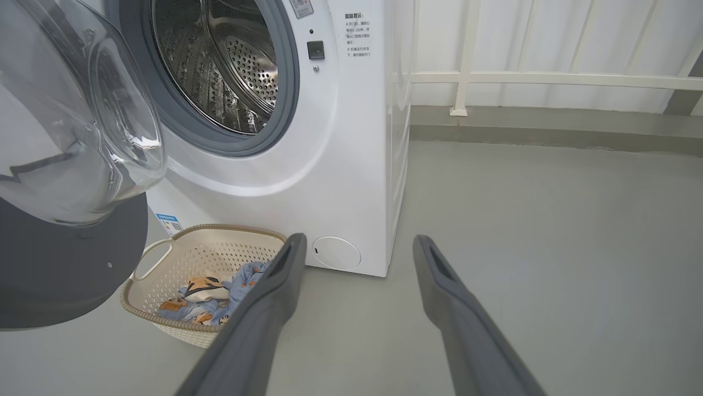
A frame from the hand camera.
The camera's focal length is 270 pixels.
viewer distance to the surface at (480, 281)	22 inches
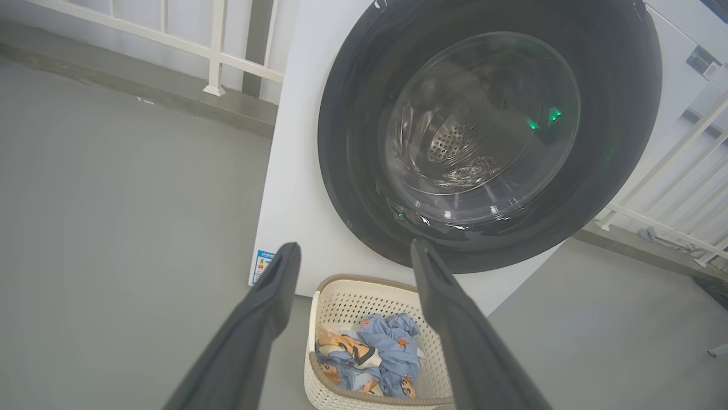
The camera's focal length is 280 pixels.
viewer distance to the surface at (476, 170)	20 inches
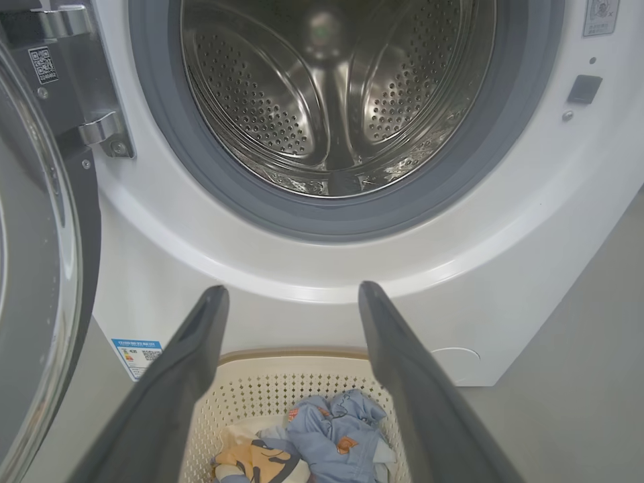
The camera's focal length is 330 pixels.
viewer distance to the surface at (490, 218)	14 inches
